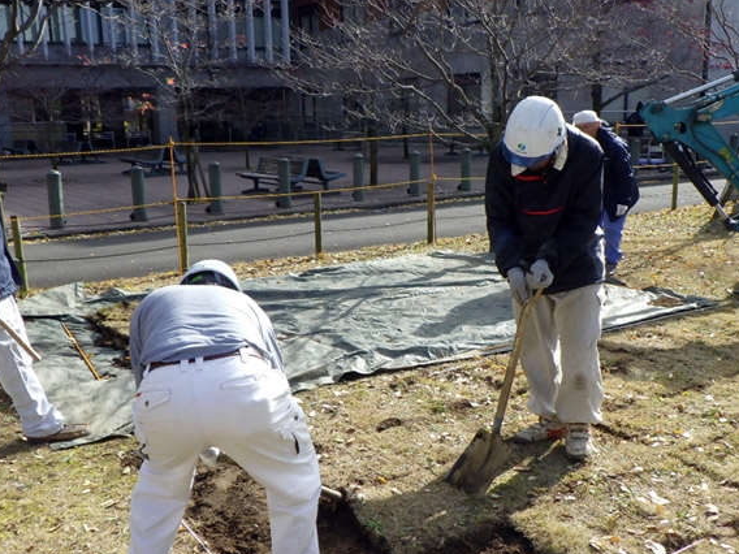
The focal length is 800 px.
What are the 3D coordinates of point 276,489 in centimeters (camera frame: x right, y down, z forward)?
(-35, 80, 298)

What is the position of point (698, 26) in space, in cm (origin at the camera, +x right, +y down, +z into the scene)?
(817, -622, 2014)

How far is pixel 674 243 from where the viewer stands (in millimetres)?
11089

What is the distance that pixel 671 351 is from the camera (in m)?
6.37

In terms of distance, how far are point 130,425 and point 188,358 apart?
8.22 feet

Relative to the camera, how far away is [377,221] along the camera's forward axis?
1557 cm

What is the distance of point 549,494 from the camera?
163 inches

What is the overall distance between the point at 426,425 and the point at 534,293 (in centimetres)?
122

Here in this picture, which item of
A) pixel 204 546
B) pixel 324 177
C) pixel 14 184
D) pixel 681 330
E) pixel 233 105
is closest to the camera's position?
pixel 204 546

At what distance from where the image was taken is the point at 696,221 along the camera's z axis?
1299 centimetres

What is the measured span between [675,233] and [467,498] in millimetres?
9002

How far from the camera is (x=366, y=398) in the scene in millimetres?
5593

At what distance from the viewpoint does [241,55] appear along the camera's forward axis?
111 ft

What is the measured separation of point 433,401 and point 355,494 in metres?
1.47

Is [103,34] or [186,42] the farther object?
[103,34]

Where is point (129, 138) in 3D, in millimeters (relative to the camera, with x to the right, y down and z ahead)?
(-10397, -5985, 35248)

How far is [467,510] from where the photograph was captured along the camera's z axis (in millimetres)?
4002

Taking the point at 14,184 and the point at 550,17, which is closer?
the point at 550,17

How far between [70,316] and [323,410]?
10.3ft

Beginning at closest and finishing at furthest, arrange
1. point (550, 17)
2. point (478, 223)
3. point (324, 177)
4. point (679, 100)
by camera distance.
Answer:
point (679, 100), point (550, 17), point (478, 223), point (324, 177)

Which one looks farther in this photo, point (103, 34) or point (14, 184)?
point (103, 34)

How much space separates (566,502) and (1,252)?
3.51 m

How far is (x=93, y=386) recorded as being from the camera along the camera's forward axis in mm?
5738
